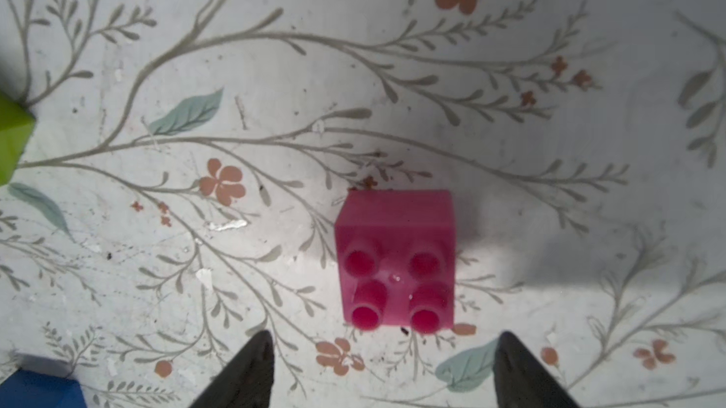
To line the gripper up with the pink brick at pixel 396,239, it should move 2 mm to the right and 34 mm up.
